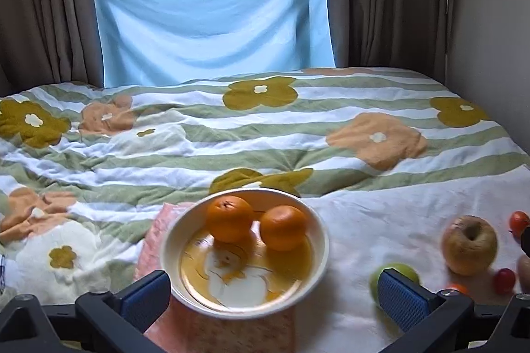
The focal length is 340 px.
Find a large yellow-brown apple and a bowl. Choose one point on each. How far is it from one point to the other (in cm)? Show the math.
Large yellow-brown apple: at (468, 238), depth: about 35.0 cm
Bowl: at (261, 198), depth: about 46.2 cm
Difference in the image plane: about 24.7 cm
Depth difference = 46.2 - 35.0 = 11.2 cm
Distance = sqrt(difference in the image plane^2 + depth difference^2) = sqrt(24.7^2 + 11.2^2) = 27.1 cm
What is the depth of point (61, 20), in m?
1.167
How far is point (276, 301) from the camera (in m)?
0.353
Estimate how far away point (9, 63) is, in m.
1.192
